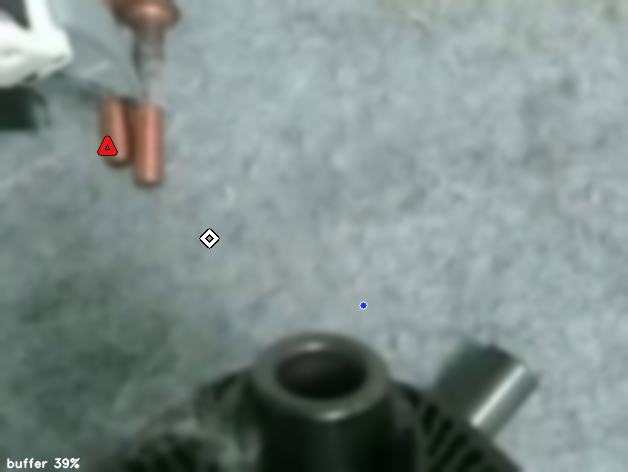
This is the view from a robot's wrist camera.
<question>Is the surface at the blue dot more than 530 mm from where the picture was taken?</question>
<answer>no</answer>
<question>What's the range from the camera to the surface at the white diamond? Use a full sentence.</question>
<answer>In camera coordinates, the surface at the white diamond has a depth of 269 mm.</answer>
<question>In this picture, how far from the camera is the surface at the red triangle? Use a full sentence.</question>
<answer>Relative to the camera, the surface at the red triangle sits at a depth of 282 mm.</answer>
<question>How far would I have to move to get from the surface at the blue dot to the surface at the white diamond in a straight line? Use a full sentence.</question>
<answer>The Euclidean distance from the surface at the blue dot to the surface at the white diamond measures 55 mm.</answer>
